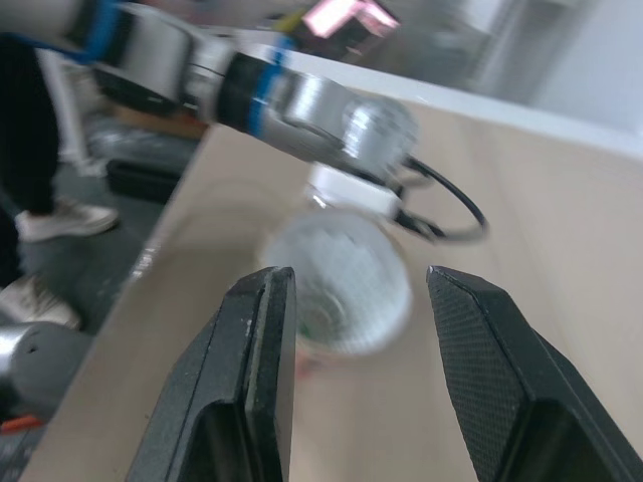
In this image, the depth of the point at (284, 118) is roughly 273 millimeters.
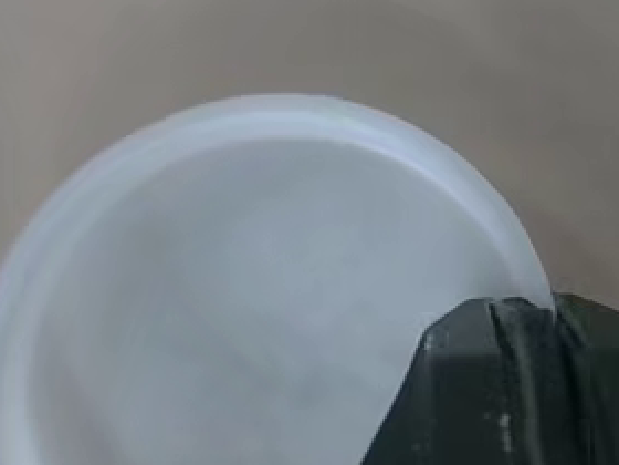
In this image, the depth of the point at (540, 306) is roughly 92 millimeters.
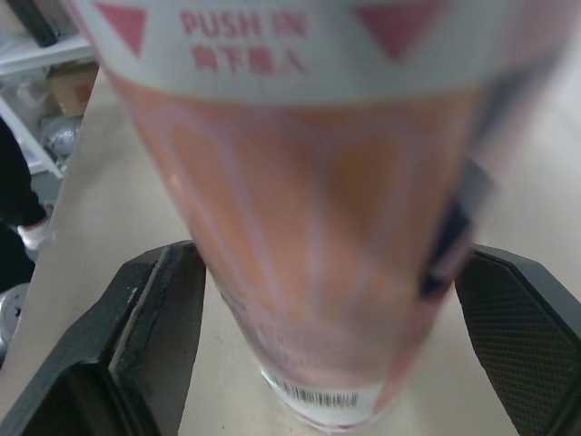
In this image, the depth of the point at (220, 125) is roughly 49 millimeters.
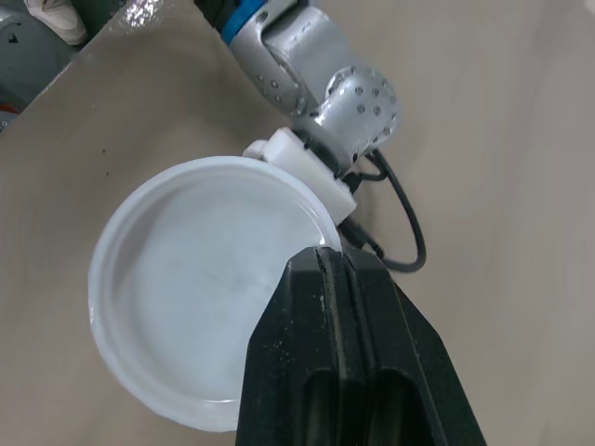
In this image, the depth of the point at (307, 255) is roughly 82 millimeters.
